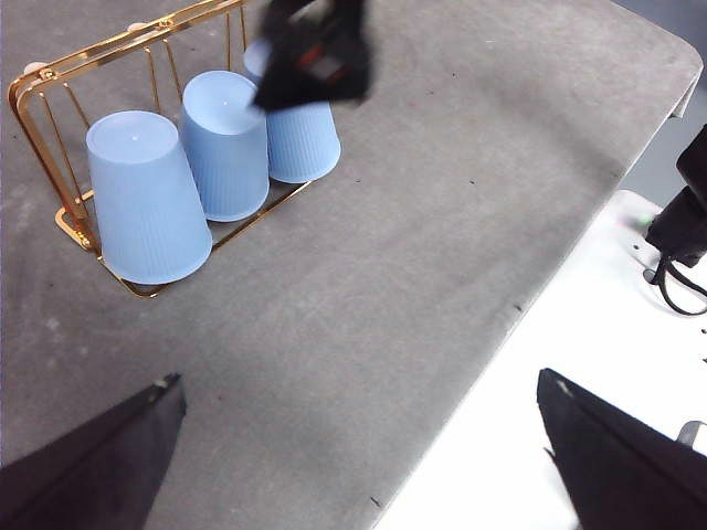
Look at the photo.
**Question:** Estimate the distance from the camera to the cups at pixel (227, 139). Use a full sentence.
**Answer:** The distance from the camera to the cups at pixel (227, 139) comes out to 364 mm.

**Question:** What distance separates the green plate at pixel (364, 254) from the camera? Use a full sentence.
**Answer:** No green plate in view, so I can't say.

